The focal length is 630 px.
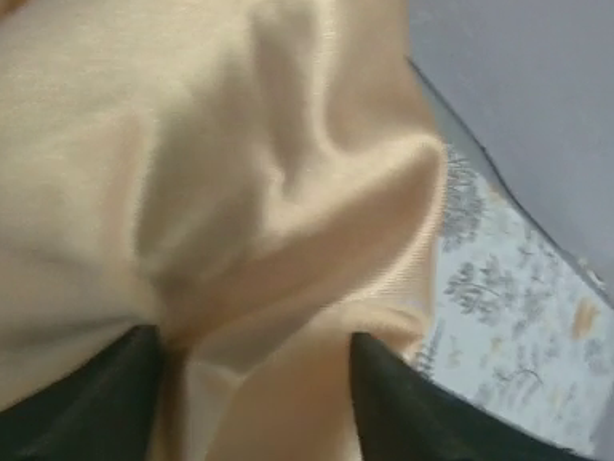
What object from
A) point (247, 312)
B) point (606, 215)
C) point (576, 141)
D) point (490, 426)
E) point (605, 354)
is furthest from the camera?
point (605, 354)

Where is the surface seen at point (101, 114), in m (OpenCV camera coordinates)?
(-0.037, -0.021, 0.111)

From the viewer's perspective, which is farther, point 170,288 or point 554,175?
point 554,175

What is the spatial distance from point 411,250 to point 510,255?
0.236 metres

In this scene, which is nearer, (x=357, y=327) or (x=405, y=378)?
(x=405, y=378)

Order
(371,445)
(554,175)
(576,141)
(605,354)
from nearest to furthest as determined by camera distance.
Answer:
(371,445) → (576,141) → (554,175) → (605,354)

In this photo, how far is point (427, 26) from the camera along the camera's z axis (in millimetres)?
233

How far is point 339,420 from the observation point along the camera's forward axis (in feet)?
0.463

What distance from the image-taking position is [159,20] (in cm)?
11.6

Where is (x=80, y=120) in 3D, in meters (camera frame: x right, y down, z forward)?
(-0.040, -0.019, 0.109)

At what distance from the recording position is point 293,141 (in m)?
0.138

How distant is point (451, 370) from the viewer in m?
0.326

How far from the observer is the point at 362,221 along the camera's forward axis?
0.480 feet

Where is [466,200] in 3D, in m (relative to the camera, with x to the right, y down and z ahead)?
(0.074, -0.014, 0.304)

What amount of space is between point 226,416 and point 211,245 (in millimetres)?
37

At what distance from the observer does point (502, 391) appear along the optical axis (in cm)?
40.2

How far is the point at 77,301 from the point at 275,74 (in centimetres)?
6.2

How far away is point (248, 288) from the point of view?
0.452 feet

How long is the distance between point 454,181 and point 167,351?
189 mm

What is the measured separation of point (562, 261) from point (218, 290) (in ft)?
1.236

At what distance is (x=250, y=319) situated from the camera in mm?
135

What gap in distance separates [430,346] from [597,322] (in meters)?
0.357

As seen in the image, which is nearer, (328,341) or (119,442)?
(119,442)
